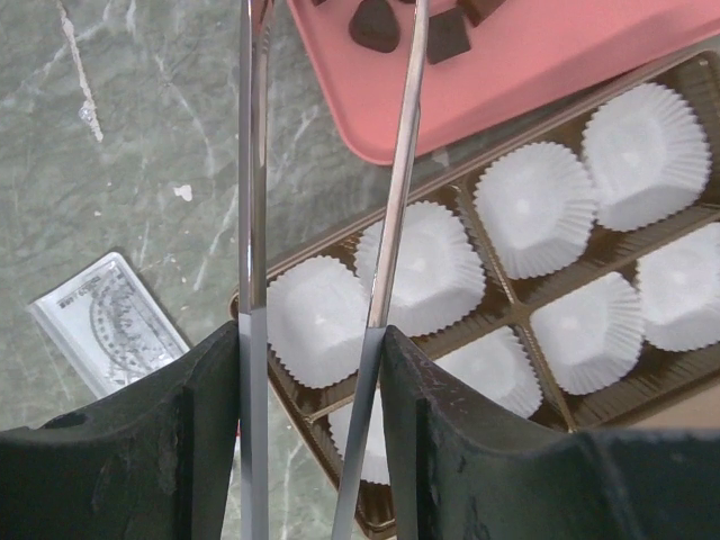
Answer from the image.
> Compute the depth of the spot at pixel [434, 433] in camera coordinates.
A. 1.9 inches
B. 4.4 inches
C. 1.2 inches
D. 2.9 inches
D. 2.9 inches
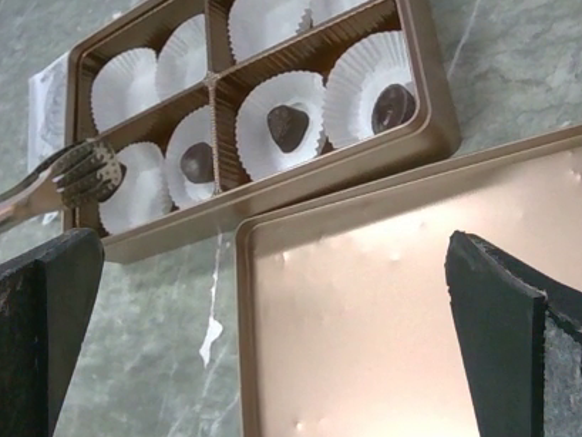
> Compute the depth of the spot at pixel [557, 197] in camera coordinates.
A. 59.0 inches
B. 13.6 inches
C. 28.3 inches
B. 13.6 inches
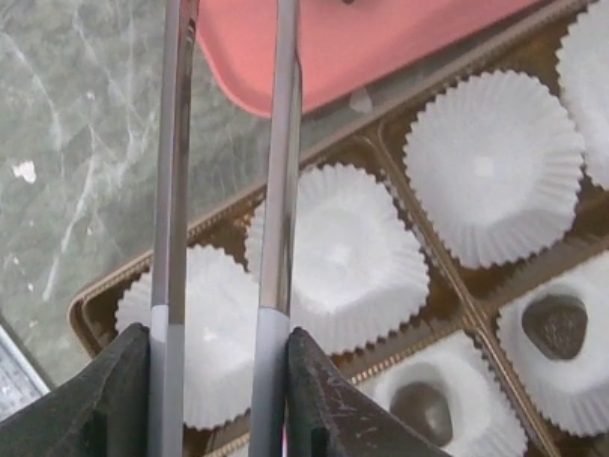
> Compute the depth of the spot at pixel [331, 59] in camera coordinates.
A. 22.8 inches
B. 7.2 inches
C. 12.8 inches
C. 12.8 inches
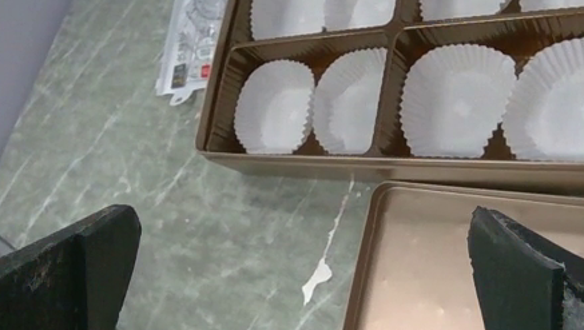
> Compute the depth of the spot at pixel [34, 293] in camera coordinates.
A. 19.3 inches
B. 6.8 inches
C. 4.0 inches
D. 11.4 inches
C. 4.0 inches
